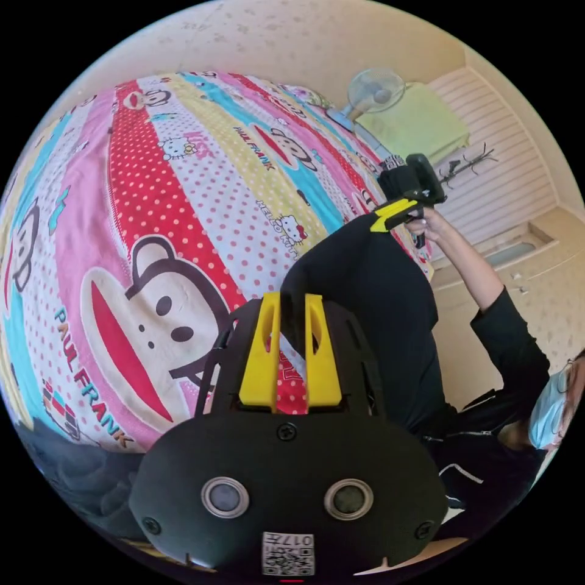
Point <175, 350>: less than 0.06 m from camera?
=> no
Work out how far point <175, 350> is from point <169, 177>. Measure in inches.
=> ~9.7 in
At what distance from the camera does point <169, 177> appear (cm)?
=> ~17.6 cm
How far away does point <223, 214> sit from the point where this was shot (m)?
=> ~0.213 m
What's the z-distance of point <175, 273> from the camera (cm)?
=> ~16.5 cm
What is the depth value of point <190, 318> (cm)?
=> ~16.5 cm
